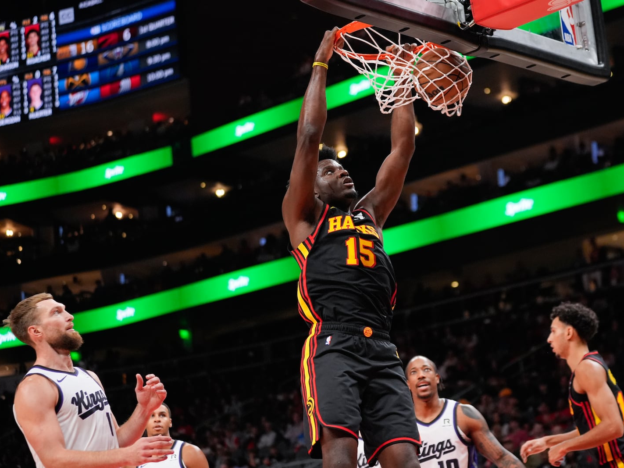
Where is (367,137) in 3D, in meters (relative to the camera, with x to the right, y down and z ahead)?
(1.75, -3.04, 25.71)

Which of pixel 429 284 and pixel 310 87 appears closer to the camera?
pixel 310 87

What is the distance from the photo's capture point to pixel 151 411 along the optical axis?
4.64 m

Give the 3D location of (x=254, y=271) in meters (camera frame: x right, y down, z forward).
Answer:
(-1.62, 1.05, 23.21)

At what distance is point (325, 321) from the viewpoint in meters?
4.02

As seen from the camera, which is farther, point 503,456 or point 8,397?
point 8,397

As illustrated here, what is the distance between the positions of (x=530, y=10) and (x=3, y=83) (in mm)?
21719

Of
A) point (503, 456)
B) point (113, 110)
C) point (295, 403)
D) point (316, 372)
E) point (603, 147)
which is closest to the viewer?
point (316, 372)

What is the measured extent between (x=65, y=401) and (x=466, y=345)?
45.1 ft

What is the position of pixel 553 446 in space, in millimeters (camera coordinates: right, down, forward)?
(1539, 1354, 5201)

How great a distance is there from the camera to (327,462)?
368cm

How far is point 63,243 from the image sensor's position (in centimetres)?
2761

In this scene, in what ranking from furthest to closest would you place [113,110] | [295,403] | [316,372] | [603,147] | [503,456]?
[113,110]
[603,147]
[295,403]
[503,456]
[316,372]

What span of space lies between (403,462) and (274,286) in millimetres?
19234

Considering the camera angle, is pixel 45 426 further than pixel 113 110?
No

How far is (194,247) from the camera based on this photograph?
88.5ft

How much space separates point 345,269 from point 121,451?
140 centimetres

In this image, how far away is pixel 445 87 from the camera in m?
4.71

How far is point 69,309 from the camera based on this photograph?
1000 inches

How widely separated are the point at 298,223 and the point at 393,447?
121 centimetres

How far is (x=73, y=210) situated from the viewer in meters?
29.9

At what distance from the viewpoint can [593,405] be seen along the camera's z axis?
539 cm

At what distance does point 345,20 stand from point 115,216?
40.8ft
